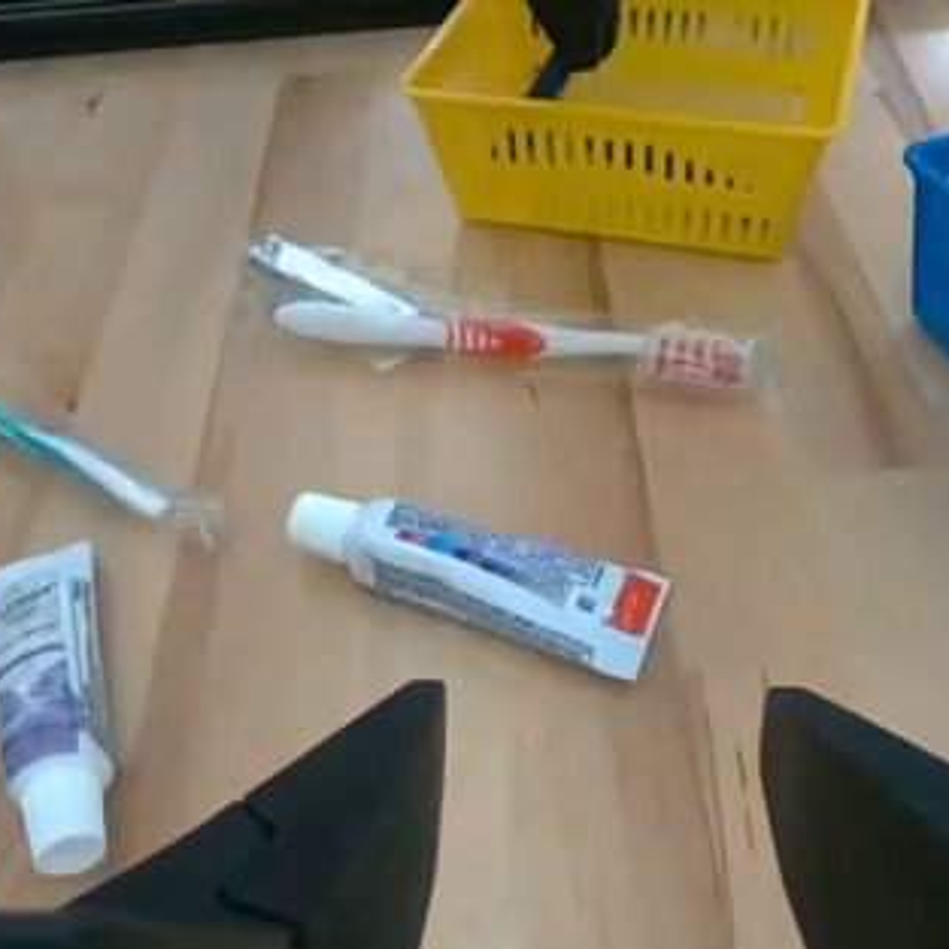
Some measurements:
Along its longest axis, the tube at <571, 604> measures 10 cm.
The estimated depth of the toothbrush at <692, 359> from the camera is 31 cm.
The 3D distance between the toothbrush at <692, 359> and the tube at <571, 604> comes to 10 cm.
The tube at <571, 604> appears at a camera distance of 26 cm.
